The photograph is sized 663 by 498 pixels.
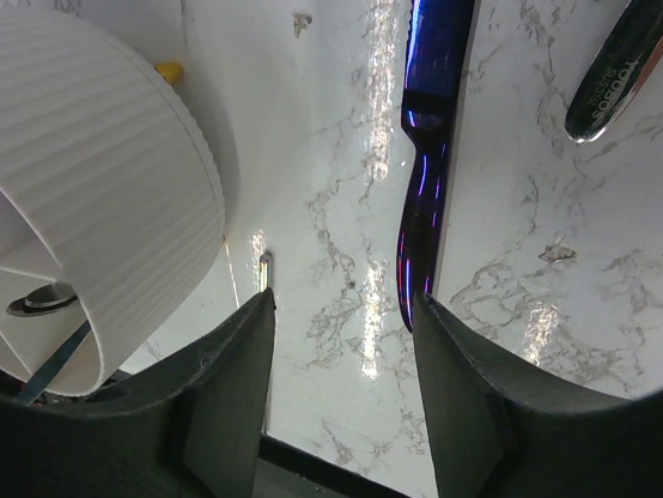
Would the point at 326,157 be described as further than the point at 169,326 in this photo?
No

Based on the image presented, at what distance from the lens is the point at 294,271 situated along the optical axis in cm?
24.4

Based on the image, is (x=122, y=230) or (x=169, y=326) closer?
(x=122, y=230)

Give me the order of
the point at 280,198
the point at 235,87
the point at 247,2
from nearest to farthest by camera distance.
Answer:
the point at 247,2 → the point at 235,87 → the point at 280,198

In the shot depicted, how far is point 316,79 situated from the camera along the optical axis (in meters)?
0.176

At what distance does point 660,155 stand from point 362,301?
140 mm

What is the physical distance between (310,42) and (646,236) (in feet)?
0.448

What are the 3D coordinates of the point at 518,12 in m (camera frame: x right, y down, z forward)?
(0.056, -0.070, 0.135)

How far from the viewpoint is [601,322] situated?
7.18 inches

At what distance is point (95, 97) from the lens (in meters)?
0.161

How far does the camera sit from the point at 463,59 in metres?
0.148

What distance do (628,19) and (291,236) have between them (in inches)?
6.22

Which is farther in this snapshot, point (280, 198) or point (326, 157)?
point (280, 198)

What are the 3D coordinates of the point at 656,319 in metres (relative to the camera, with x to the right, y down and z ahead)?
(0.123, 0.026, 0.171)

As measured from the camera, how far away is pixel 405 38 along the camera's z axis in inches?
6.06

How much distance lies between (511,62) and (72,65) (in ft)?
0.483

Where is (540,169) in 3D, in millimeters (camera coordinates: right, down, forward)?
(72, -28, 159)

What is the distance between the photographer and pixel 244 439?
108mm

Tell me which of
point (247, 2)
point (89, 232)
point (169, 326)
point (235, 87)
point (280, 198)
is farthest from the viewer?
point (169, 326)

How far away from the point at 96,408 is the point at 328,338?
20.3 centimetres

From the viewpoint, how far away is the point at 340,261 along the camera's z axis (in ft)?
0.739

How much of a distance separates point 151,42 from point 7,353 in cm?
15.7

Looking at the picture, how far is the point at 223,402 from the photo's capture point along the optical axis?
0.089m
